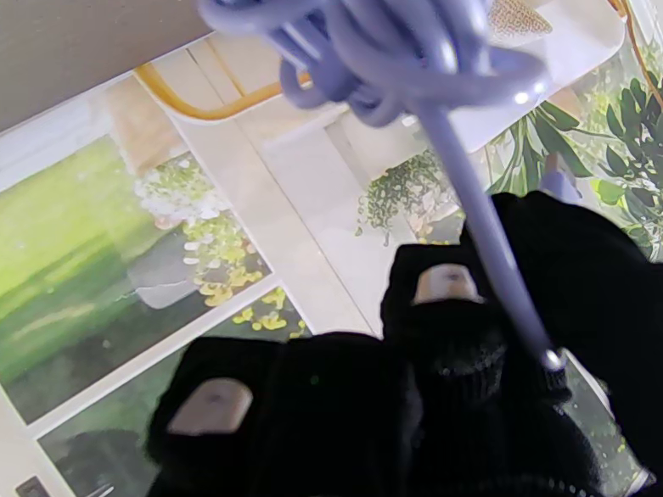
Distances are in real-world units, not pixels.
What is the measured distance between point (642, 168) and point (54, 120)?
1.991 ft

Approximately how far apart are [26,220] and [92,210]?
49mm

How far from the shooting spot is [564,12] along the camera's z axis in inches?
19.20

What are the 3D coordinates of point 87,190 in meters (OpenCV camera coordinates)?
(-0.198, -0.048, 0.407)

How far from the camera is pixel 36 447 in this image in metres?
0.377

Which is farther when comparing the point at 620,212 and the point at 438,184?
the point at 620,212

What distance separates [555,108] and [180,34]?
379mm

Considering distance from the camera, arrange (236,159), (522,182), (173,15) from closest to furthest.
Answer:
(173,15) < (236,159) < (522,182)

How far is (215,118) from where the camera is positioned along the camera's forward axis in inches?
16.62

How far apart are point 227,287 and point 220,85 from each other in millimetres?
179

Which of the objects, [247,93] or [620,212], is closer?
[247,93]

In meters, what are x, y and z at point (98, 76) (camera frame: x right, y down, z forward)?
(-0.184, -0.137, 0.395)

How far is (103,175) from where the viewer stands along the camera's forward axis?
41.0 cm

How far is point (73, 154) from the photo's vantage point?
0.411m

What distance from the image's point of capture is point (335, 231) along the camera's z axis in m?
0.426

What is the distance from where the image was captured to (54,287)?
1.295 feet

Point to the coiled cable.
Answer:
(380, 27)

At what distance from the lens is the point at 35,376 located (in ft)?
1.260
